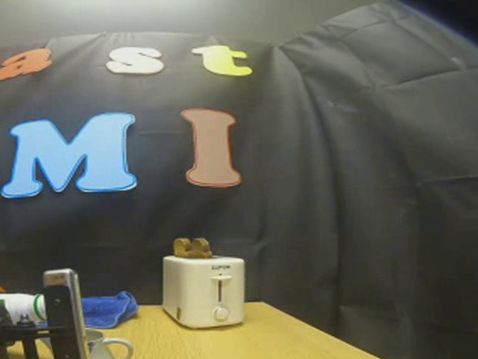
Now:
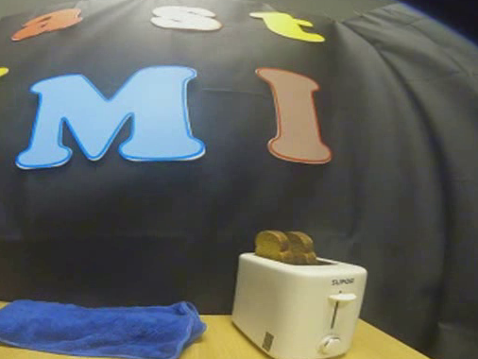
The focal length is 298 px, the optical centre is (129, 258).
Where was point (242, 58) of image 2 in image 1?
[175, 99]
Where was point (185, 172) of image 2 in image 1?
[125, 198]
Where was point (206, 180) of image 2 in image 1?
[141, 204]
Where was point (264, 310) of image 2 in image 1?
[175, 292]
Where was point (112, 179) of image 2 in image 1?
[72, 206]
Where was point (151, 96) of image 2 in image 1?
[100, 140]
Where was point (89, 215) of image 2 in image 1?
[55, 232]
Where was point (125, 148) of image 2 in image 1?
[80, 182]
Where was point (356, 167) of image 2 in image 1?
[264, 184]
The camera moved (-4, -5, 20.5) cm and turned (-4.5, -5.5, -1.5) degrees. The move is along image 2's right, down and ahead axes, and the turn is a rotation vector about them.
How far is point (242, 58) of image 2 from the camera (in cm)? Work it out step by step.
In image 1: (175, 99)
Lens distortion: too large to triangulate
Depth by eye ≈ 48.7 cm
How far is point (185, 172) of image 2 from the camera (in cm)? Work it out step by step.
In image 1: (125, 198)
Lens distortion: too large to triangulate
Depth by eye ≈ 52.6 cm
